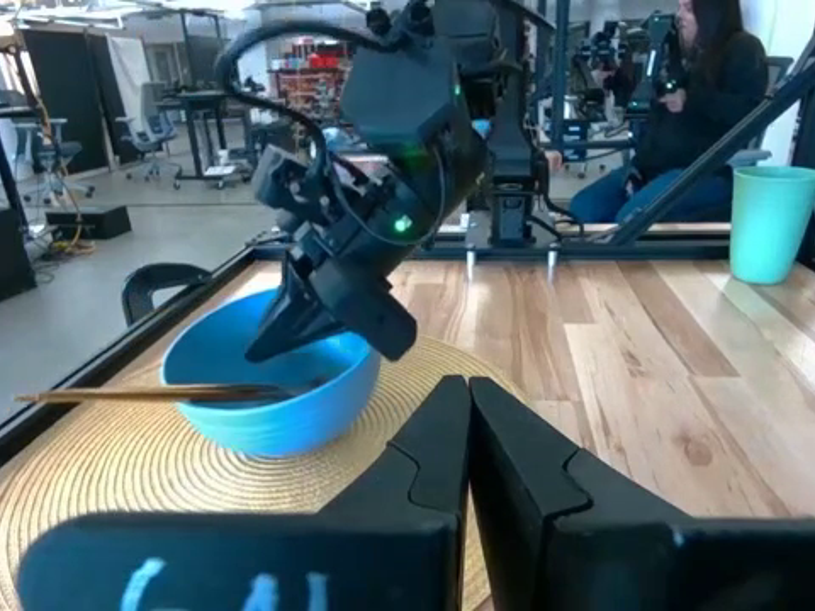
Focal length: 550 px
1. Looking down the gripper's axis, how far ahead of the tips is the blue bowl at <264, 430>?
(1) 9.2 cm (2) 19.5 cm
(2) 19.5 cm
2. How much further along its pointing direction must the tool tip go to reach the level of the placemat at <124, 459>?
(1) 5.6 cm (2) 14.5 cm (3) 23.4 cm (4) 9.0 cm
(3) 23.4 cm
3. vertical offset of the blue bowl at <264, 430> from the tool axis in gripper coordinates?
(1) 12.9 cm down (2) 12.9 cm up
(1) 12.9 cm down
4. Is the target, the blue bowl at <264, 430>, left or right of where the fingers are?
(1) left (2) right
(1) left
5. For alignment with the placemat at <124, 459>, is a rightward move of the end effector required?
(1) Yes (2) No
(2) No
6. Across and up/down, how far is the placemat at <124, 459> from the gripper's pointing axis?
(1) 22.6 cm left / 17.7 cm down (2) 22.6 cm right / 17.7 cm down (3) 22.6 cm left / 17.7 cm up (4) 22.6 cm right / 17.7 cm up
(1) 22.6 cm left / 17.7 cm down
